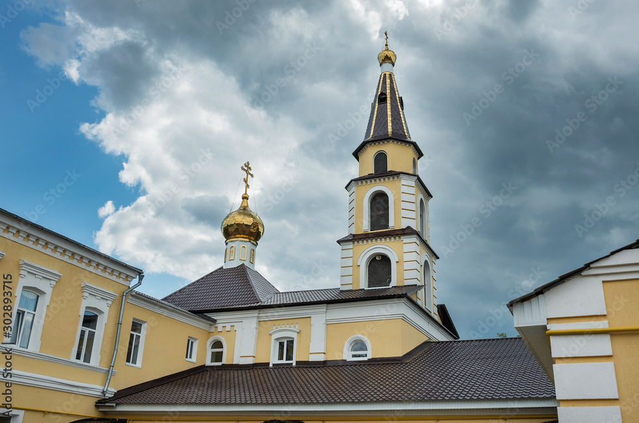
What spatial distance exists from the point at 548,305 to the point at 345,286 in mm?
13480

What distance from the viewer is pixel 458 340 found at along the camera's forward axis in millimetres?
17902

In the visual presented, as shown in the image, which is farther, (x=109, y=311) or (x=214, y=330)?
(x=214, y=330)

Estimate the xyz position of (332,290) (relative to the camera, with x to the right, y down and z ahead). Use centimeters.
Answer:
(55, 325, 2124)

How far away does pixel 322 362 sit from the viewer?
58.4 feet

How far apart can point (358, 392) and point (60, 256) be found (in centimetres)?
881

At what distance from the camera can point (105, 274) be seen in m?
15.4

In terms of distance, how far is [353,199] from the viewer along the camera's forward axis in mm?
22495

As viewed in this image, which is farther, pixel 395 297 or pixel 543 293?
pixel 395 297

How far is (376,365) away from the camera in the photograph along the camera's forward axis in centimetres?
1652

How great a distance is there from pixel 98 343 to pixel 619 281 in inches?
523

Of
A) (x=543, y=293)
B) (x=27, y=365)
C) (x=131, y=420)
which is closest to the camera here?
(x=543, y=293)

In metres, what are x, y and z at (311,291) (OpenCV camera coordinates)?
(-0.31, 3.31, 21.49)

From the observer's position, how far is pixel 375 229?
2173cm

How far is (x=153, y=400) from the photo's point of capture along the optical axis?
48.7 ft

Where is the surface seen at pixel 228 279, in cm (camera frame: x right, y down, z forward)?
(-397, 299, 2273)

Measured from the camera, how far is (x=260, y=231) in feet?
87.0

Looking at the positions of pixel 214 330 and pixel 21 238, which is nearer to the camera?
pixel 21 238

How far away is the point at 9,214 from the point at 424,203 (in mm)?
16082

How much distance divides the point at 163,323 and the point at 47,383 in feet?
15.5

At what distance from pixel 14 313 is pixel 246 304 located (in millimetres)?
8687

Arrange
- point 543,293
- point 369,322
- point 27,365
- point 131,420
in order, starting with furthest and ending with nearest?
point 369,322 → point 131,420 → point 27,365 → point 543,293

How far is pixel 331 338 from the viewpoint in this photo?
18.2m
